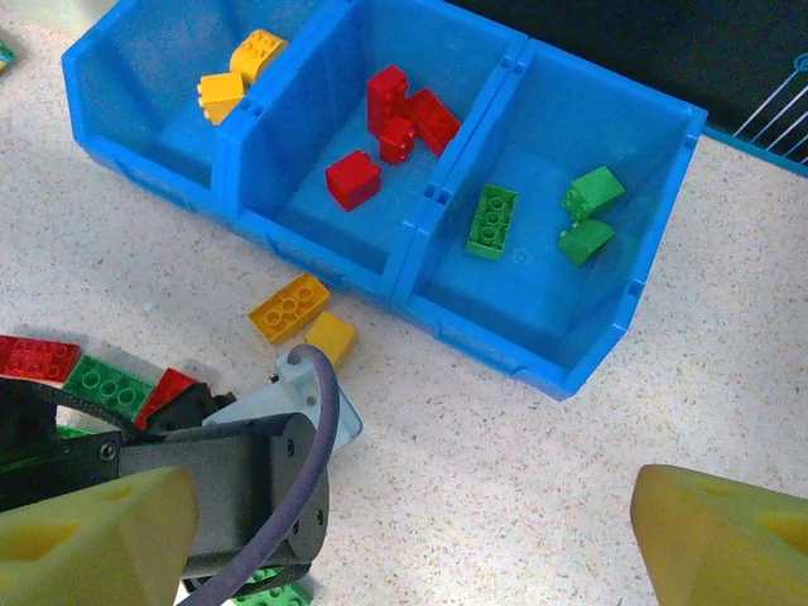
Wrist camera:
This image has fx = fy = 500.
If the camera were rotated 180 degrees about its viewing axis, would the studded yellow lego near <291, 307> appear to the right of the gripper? Yes
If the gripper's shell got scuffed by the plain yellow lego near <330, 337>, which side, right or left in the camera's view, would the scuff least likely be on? Right
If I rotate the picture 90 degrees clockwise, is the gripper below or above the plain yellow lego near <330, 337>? Below
